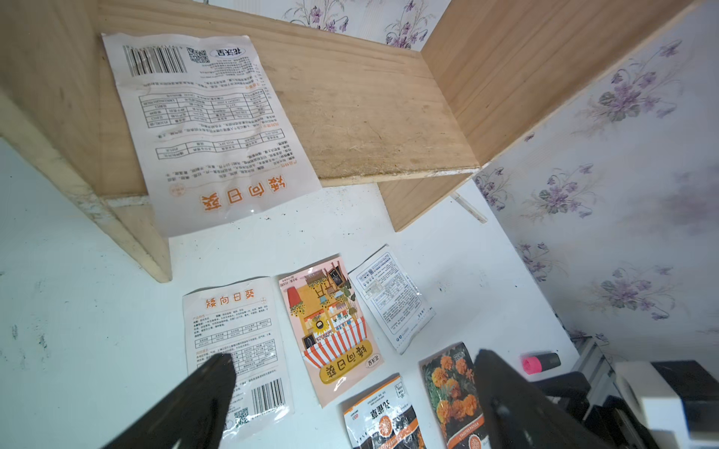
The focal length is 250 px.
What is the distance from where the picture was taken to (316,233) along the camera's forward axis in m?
0.438

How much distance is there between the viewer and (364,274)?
17.39 inches

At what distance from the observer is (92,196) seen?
15.1 cm

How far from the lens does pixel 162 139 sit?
18.0cm

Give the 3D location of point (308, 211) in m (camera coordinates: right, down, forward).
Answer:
(-0.084, -0.016, 0.448)

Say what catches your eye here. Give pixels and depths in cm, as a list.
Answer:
- white printed seed bag [209, 128]: 19.6 cm

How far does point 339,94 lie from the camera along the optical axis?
27.2cm

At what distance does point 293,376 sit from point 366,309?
14.2cm

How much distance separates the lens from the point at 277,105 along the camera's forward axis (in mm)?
223

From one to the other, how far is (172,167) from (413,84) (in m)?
0.300

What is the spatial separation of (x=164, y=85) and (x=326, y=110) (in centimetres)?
13.3

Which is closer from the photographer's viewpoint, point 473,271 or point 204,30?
point 204,30

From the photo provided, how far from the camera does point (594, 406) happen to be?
251 mm

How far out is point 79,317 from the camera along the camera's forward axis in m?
0.284

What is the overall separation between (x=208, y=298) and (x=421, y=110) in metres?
0.364

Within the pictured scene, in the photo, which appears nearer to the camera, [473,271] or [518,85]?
[518,85]

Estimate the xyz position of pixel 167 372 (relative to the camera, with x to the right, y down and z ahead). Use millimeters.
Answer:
(-220, 166, 295)

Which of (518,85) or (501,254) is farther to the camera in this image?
(501,254)
